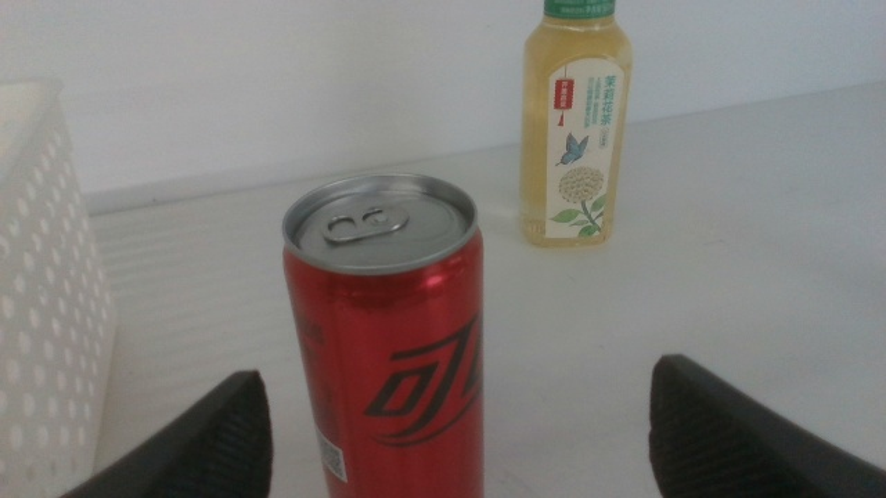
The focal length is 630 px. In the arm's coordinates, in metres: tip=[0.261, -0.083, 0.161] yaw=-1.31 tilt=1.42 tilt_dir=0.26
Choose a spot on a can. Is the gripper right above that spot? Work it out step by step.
Can: pixel (389, 347)
Where the gripper would land: below the picture
Error right in the picture ≈ -0.018 m
Error up in the picture ≈ 0.043 m
Picture right, in the arm's axes = (cos(yaw), sin(yaw)) = (cos(-1.31), sin(-1.31)) = (0.258, -0.966)
Picture up, in the arm's axes = (-sin(yaw), cos(yaw)) = (0.966, 0.258)
Move = error right · picture right + error up · picture up = -0.018 · (0.258, -0.966) + 0.043 · (0.966, 0.258) = (0.037, 0.028) m
New position = tip + move = (0.261, -0.083) + (0.037, 0.028) = (0.298, -0.055) m
Length of the move = √(0.037² + 0.028²) = 0.046 m
Lined up (within 0.02 m)? 0.046 ≥ 0.02, so no
